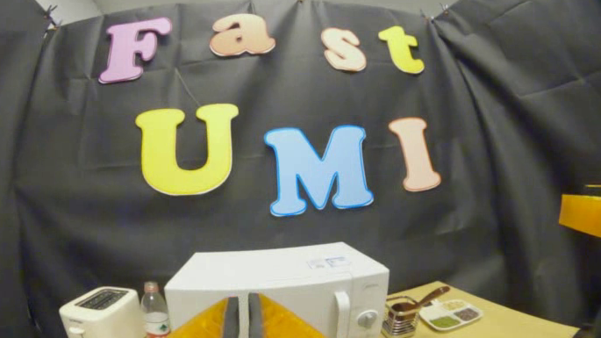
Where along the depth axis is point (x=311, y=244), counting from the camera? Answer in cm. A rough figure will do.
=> 91cm
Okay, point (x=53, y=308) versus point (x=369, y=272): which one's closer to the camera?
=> point (x=369, y=272)
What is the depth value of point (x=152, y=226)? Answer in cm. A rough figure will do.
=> 78cm
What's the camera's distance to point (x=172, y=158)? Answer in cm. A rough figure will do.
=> 84cm
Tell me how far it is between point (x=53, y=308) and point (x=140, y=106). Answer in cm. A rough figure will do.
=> 96cm
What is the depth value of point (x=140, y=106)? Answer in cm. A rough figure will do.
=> 86cm
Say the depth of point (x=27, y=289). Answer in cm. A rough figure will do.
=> 57cm
